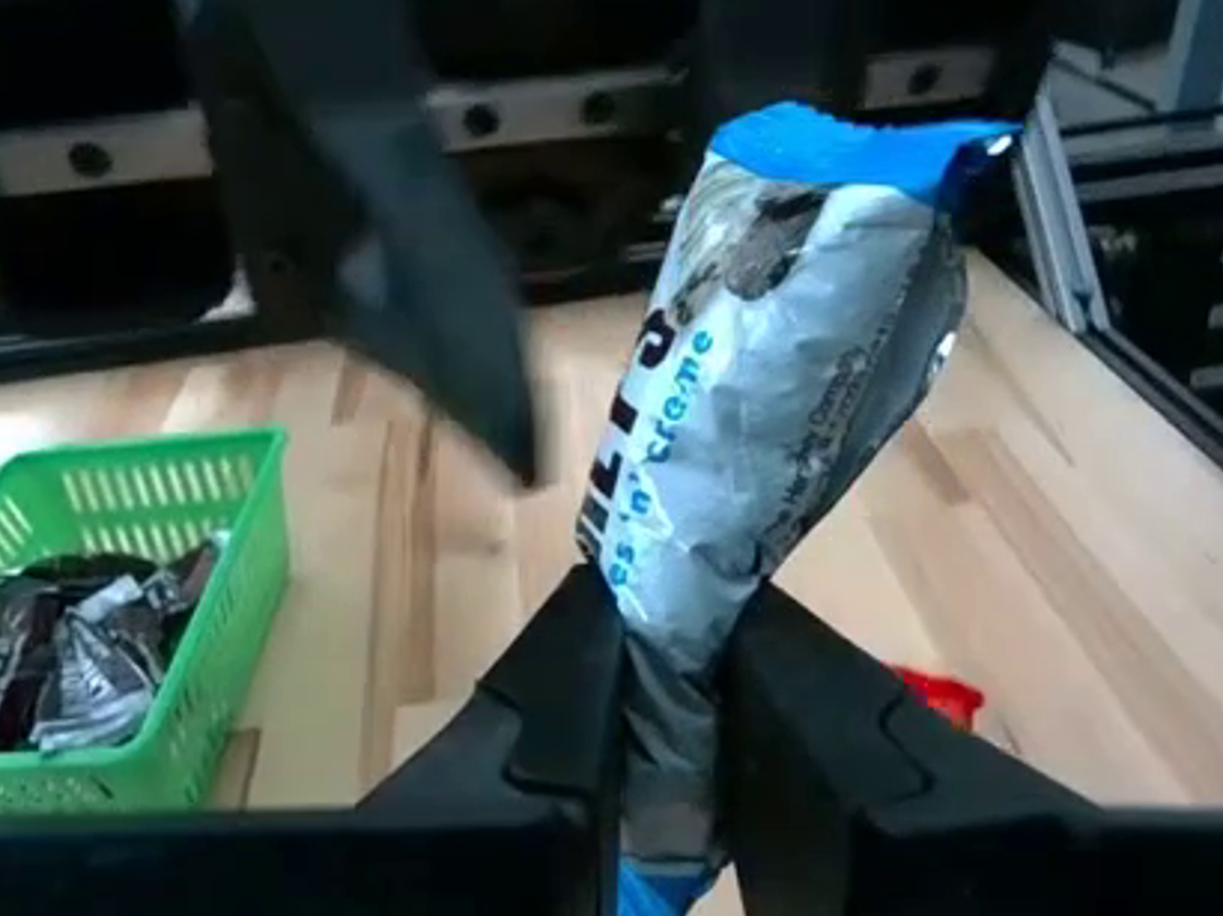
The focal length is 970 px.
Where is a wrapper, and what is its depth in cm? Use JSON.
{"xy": [812, 284], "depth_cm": 8.0}
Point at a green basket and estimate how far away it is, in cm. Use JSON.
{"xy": [135, 493], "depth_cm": 37.2}
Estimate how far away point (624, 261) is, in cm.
54.7
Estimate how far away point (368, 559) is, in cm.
38.0
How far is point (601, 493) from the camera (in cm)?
9.4
